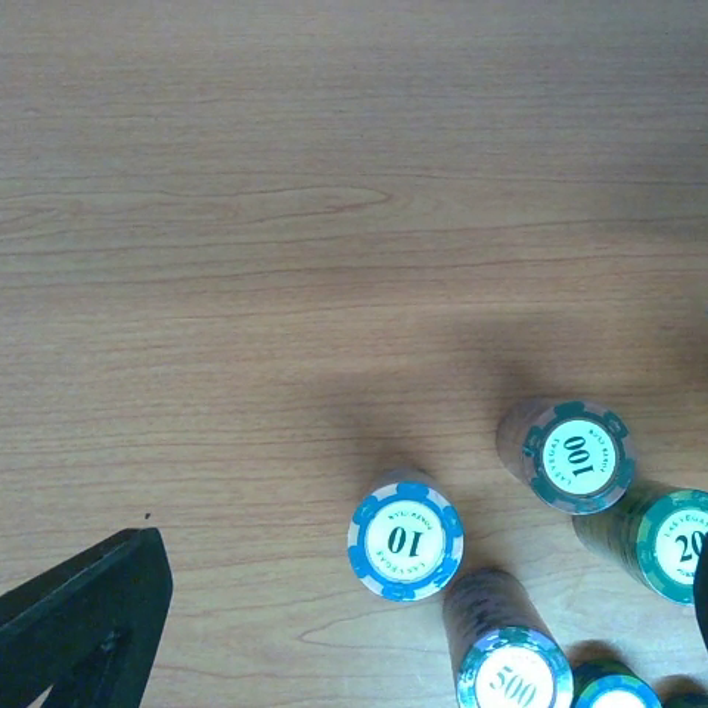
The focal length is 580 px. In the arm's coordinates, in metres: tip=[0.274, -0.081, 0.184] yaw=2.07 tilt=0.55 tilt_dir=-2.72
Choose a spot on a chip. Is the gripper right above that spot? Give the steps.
Chip: at (406, 530)
Spot straight below the gripper: (418, 493)
Error right in the picture: about -0.004 m
Error up in the picture: about -0.011 m
Picture right, in the arm's axes = (cos(yaw), sin(yaw)) = (cos(2.07), sin(2.07)) = (-0.479, 0.878)
Picture up, in the arm's axes = (-sin(yaw), cos(yaw)) = (-0.878, -0.479)
Move = error right * picture right + error up * picture up = -0.004 * (-0.479, 0.878) + (-0.011) * (-0.878, -0.479) = (0.012, 0.002) m
Target = tip + move = (0.274, -0.081) + (0.012, 0.002) = (0.286, -0.079) m
Length of the move = sqrt(0.012^2 + 0.002^2) = 0.012 m
Lined up (within 0.02 m)? 0.012 < 0.02, so yes
